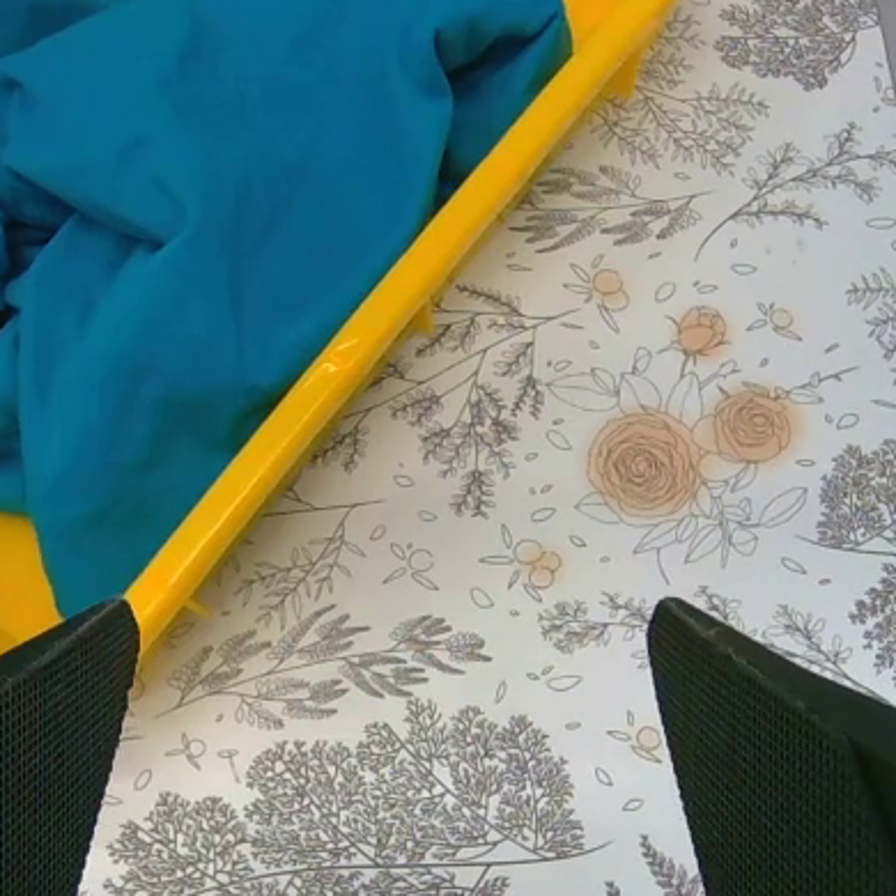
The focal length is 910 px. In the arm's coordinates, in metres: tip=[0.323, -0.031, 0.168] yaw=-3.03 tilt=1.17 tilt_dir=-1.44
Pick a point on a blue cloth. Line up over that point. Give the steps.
Blue cloth: at (125, 201)
Spot straight below the gripper: (423, 702)
Gap right in the picture ≈ -0.084 m
Gap up in the picture ≈ 0.137 m
Picture right, in the arm's axes = (cos(yaw), sin(yaw)) = (cos(-3.03), sin(-3.03)) = (-0.994, -0.111)
Picture up, in the arm's axes = (-sin(yaw), cos(yaw)) = (0.111, -0.994)
Move = gap right * picture right + gap up * picture up = -0.084 * (-0.994, -0.111) + 0.137 * (0.111, -0.994) = (0.099, -0.127) m
Target = tip + move = (0.323, -0.031) + (0.099, -0.127) = (0.422, -0.158) m
Distance to move = sqrt(0.099^2 + (-0.127)^2) = 0.161 m
Lined up before the move (within 0.02 m)? 0.161 >= 0.02, so no
